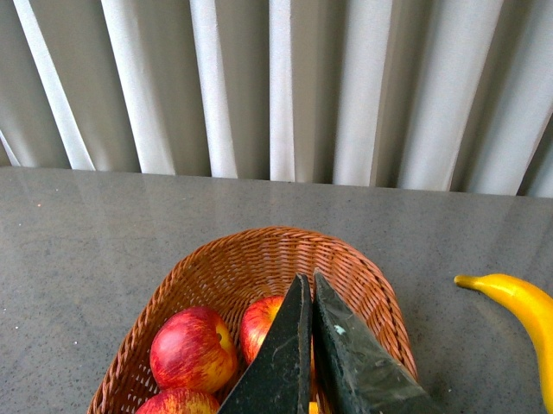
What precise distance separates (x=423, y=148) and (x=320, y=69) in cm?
22.4

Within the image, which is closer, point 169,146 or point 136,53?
point 136,53

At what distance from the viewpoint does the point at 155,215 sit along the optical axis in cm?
57.6

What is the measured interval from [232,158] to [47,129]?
15.97 inches

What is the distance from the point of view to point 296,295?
0.086 meters

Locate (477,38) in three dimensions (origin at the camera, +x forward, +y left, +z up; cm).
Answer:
(48.3, -28.5, 24.6)

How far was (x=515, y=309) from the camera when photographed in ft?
1.247

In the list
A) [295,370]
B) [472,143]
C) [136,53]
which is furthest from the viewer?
[472,143]

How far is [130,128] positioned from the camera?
707 millimetres

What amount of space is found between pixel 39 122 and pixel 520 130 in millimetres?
900

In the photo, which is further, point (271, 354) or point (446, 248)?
point (446, 248)

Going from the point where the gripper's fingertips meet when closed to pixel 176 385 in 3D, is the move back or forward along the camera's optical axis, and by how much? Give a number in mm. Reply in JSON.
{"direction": "forward", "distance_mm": 155}

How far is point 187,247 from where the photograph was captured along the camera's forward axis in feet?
1.643

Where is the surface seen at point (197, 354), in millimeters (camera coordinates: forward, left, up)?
(258, 59, -107)

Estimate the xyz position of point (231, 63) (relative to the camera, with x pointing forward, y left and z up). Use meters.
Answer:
(0.560, 0.073, 0.243)

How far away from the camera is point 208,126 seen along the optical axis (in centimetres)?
63.3

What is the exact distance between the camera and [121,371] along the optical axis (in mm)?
264

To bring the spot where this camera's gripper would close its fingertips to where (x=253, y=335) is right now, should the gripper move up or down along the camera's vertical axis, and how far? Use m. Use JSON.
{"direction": "down", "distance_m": 0.078}

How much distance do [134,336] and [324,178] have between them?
47.9cm

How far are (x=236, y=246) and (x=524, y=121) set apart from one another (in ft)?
1.659

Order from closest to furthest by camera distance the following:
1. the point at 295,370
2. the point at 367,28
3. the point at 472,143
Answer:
the point at 295,370, the point at 367,28, the point at 472,143

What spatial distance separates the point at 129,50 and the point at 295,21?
27.4cm

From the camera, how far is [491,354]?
1.153 feet

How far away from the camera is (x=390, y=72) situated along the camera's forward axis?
1.761ft

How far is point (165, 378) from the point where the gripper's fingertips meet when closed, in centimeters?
20.9

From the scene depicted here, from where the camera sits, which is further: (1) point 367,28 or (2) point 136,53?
(2) point 136,53

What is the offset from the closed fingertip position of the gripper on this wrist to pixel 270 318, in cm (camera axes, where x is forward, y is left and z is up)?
(18.2, 1.4, -6.6)
